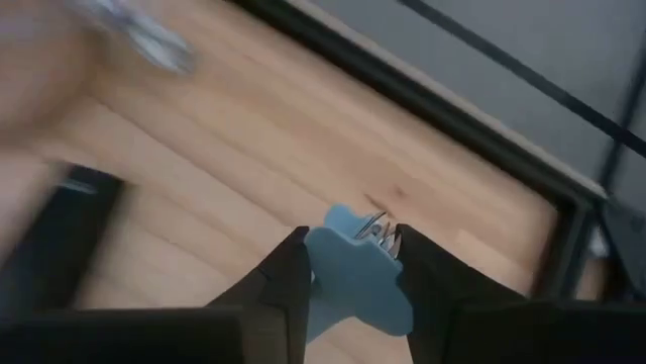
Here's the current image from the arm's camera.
camera depth of the point at <17, 84>	202 millimeters.
the point at <326, 174> vs the small blue staple remover at <352, 271> nearer camera	The small blue staple remover at <352, 271>.
the point at <35, 286> depth (from camera)	170 millimeters.
the point at <550, 167> distance to camera	270 millimeters.
